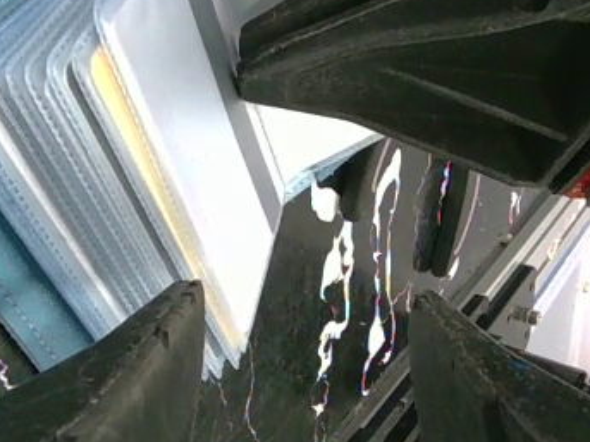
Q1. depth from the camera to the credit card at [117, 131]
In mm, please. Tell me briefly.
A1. That's 138 mm.

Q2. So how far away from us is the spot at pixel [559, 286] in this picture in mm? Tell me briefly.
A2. It's 602 mm away.

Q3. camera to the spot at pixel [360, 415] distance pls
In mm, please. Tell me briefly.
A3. Somewhere near 331 mm.

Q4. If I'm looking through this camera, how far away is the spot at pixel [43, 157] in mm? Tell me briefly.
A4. I'd estimate 137 mm.

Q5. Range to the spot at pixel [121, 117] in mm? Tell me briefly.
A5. 138 mm.

